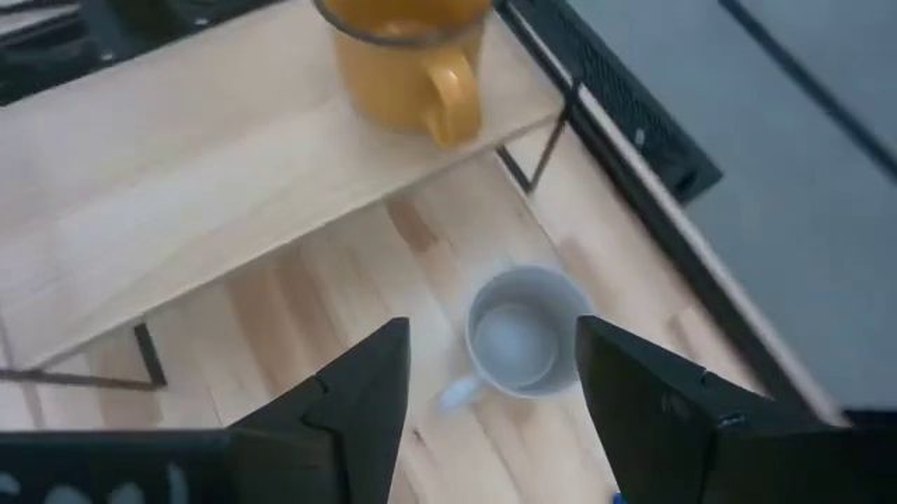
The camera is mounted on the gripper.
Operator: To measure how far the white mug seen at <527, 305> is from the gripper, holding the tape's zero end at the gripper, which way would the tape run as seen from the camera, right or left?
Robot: Right
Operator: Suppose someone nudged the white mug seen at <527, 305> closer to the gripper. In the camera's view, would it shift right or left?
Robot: Left
